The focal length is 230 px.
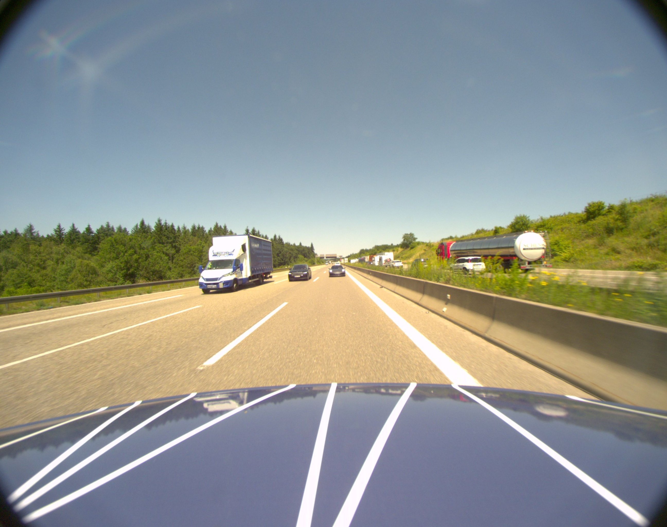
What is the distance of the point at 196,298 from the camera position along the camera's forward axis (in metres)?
13.2

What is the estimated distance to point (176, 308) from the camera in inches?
399

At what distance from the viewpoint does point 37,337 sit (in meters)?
6.28

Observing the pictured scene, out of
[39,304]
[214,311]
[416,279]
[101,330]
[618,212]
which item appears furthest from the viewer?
[618,212]

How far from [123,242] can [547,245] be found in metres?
86.0

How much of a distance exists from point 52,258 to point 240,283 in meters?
82.9

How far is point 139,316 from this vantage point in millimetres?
8534

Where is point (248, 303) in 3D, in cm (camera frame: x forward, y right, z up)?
(1050, -389, -167)

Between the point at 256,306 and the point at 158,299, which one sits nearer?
the point at 256,306

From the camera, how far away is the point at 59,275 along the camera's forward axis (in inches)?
2207

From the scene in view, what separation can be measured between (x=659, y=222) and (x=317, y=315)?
34.5 metres

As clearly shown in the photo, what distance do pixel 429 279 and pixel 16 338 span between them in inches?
498

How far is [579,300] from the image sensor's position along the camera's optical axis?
3.92 m

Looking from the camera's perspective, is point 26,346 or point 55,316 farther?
point 55,316

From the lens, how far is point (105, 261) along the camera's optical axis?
6107cm

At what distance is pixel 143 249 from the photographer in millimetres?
67918

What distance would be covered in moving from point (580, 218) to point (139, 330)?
47457mm

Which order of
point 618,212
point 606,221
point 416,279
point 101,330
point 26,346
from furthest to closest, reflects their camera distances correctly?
point 606,221
point 618,212
point 416,279
point 101,330
point 26,346

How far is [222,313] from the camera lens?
8.53 metres

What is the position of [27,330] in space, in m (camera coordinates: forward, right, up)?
(7.29, -9.55, -1.98)

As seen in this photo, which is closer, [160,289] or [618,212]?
[160,289]

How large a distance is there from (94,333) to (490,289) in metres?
10.5

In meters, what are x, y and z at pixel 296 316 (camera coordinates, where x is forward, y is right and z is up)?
(7.50, -1.22, -1.60)
